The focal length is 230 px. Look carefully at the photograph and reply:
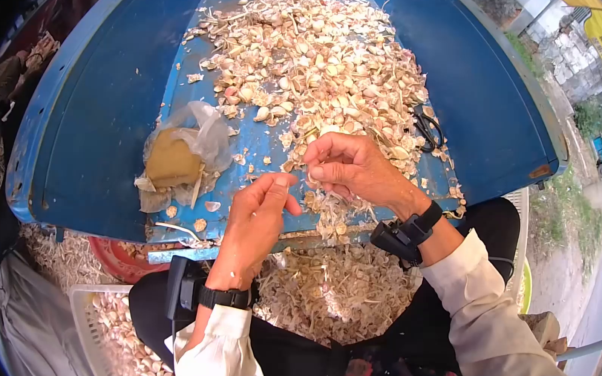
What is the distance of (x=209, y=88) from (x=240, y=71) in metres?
0.072

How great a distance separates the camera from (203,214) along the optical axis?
1.116 ft

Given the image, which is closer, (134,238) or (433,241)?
(433,241)

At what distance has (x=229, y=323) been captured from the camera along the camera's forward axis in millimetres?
188

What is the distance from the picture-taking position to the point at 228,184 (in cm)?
35.9

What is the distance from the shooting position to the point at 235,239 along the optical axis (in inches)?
8.33

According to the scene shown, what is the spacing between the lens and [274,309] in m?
0.510

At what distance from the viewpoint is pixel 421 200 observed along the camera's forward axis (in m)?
0.243

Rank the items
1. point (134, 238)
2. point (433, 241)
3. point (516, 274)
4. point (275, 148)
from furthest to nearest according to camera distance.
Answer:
point (516, 274) > point (275, 148) > point (134, 238) > point (433, 241)

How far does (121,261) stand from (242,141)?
54.5 cm

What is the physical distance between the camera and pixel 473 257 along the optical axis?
0.224 m

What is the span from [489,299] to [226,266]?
30.8cm

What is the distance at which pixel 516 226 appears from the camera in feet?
0.945

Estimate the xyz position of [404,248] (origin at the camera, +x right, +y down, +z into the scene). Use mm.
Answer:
(141, 82, 285)

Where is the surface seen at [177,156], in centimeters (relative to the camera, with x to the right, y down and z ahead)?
(-18.1, -4.8, 30.5)

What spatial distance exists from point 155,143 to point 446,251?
46.1 cm

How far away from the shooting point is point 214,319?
0.178 m

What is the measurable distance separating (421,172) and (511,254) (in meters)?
0.248

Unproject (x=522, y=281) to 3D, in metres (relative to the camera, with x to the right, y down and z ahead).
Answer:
(1.054, 0.431, 0.646)

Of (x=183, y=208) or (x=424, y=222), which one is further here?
(x=183, y=208)

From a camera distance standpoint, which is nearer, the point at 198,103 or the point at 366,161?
the point at 366,161

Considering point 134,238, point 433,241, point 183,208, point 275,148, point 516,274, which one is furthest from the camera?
point 516,274

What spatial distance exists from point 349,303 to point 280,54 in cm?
56.7
